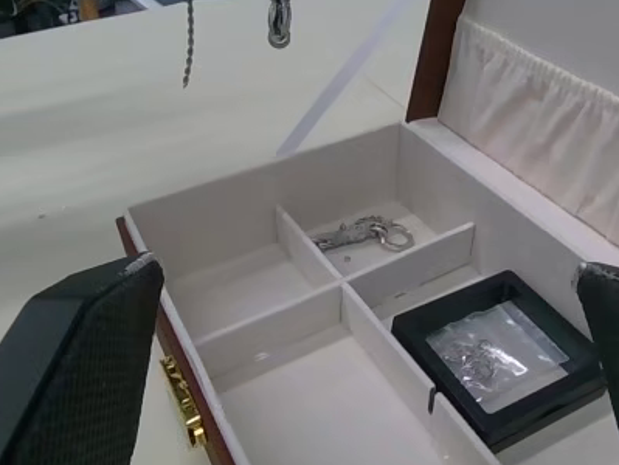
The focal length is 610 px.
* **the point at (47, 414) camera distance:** 6.2 centimetres
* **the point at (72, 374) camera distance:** 6.7 centimetres
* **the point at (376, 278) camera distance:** 29.0 centimetres
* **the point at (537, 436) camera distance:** 23.9 centimetres
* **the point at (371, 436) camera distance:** 24.6 centimetres
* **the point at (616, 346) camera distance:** 8.9 centimetres
